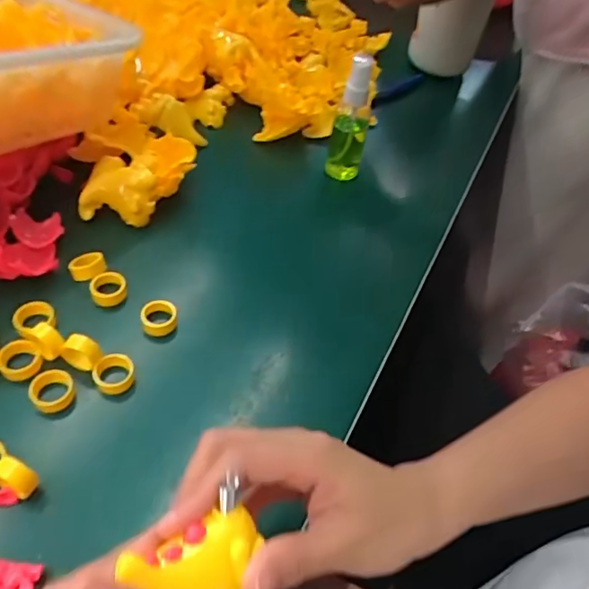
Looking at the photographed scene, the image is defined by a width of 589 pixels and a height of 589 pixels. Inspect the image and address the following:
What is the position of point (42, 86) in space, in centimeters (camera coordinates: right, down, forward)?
(-18.7, -15.5, 40.4)

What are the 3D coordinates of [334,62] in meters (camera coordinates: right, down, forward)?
(0.049, -0.286, 0.670)

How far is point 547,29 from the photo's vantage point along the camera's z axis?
676 mm

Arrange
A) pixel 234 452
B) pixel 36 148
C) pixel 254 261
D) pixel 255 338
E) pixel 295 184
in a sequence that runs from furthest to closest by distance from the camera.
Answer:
1. pixel 255 338
2. pixel 254 261
3. pixel 295 184
4. pixel 36 148
5. pixel 234 452

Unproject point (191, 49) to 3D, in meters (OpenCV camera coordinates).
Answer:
(-0.116, -0.275, 0.611)

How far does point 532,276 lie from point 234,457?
29.33 inches

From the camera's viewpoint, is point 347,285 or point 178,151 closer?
point 178,151

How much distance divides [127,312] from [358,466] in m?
0.53

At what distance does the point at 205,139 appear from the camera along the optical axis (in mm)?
556

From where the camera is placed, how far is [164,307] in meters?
0.41

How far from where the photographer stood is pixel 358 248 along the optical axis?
2.691 feet

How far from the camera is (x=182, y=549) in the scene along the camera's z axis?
21.5cm

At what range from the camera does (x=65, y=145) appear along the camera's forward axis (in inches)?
18.65

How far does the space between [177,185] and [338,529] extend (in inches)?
13.13

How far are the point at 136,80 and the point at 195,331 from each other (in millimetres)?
355

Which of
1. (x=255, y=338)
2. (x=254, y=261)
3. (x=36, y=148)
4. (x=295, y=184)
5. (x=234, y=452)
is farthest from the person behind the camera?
(x=255, y=338)

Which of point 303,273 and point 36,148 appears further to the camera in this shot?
point 303,273

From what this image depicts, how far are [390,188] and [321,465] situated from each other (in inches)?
23.46

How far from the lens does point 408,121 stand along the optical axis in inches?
28.25

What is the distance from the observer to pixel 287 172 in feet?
2.03

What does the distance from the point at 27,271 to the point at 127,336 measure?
1.111ft

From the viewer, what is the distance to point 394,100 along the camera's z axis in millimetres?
671

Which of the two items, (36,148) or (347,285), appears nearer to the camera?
(36,148)
